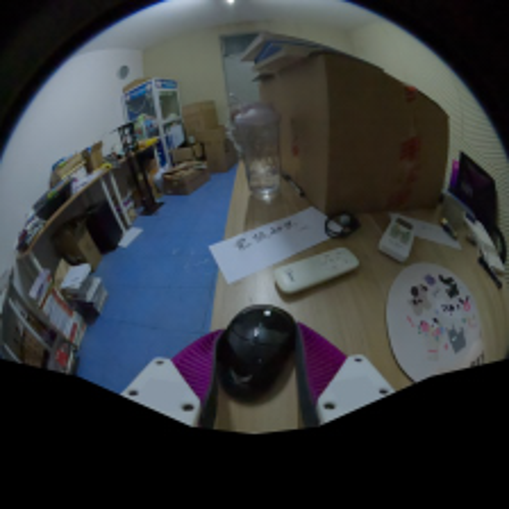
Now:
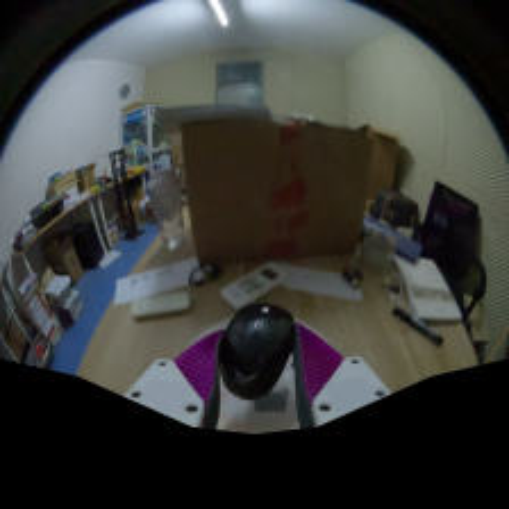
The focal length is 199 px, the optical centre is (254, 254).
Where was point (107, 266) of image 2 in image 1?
[129, 245]
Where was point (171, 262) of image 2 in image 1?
[284, 215]
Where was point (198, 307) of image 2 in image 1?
[364, 264]
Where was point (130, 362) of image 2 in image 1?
hidden
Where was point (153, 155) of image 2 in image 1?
[163, 126]
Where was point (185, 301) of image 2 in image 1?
[352, 258]
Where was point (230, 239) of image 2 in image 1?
[363, 186]
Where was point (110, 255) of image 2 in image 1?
[130, 233]
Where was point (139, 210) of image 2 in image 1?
[155, 183]
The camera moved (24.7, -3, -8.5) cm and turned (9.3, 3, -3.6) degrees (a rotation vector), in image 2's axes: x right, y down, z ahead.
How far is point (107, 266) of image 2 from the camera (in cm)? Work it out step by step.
Match in image 1: (129, 245)
Lens distortion: too large to triangulate
Depth ≈ 168.6 cm
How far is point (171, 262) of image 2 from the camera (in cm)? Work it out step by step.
Match in image 1: (284, 215)
Lens distortion: too large to triangulate
Depth ≈ 47.3 cm
